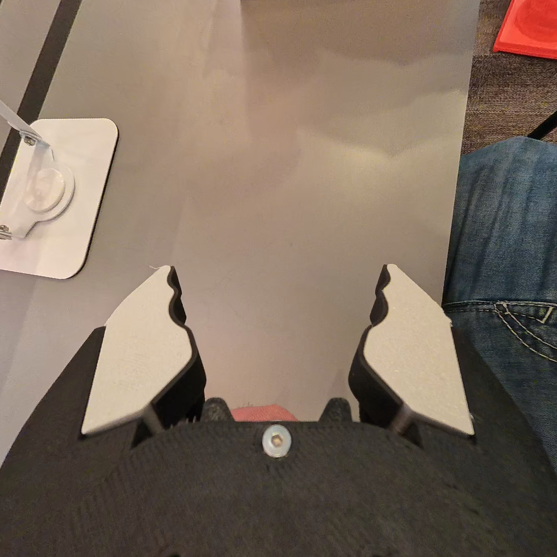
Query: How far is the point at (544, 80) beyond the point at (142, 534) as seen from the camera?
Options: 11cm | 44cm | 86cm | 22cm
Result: 86cm
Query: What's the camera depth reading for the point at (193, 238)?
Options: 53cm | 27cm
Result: 27cm
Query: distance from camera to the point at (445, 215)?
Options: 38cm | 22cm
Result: 22cm
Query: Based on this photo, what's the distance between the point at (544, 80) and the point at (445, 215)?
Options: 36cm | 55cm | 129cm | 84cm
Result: 129cm
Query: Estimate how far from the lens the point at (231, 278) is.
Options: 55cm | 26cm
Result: 26cm
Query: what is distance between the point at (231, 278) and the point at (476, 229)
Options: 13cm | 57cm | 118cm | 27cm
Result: 27cm
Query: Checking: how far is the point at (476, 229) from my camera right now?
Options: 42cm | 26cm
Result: 26cm
